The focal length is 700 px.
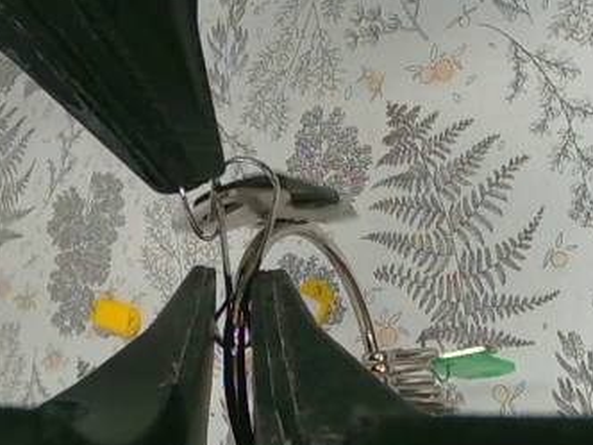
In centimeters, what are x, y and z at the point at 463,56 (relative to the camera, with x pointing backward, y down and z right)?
(-39.9, -9.5, 9.5)

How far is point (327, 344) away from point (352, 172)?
32.9 centimetres

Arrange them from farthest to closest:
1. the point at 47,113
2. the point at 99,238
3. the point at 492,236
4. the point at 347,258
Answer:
the point at 47,113 > the point at 99,238 > the point at 347,258 > the point at 492,236

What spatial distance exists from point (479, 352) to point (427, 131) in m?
0.13

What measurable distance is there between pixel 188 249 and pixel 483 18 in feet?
0.79

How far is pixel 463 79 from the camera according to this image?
39.7 centimetres

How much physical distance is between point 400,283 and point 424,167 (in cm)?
6.7

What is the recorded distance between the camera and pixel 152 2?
125 mm

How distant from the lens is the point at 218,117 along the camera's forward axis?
1.598ft

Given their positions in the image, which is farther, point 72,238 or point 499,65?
point 72,238

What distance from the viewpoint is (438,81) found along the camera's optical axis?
40.4 centimetres

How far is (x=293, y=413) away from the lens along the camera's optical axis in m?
0.07

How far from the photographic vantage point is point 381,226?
16.13 inches

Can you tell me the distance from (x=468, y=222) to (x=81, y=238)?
30.8 centimetres

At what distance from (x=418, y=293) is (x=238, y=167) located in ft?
0.51

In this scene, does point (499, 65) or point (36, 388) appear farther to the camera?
point (36, 388)

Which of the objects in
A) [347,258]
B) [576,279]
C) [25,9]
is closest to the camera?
[25,9]

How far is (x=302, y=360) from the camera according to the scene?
0.09m

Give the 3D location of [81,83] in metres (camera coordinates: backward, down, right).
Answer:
(-0.112, -0.023, -0.036)

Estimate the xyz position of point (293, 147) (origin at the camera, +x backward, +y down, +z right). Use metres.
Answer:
(-0.450, -0.049, -0.002)

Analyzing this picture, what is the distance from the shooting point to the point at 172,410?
7.4 cm

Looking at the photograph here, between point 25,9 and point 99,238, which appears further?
point 99,238

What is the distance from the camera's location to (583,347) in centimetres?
34.4
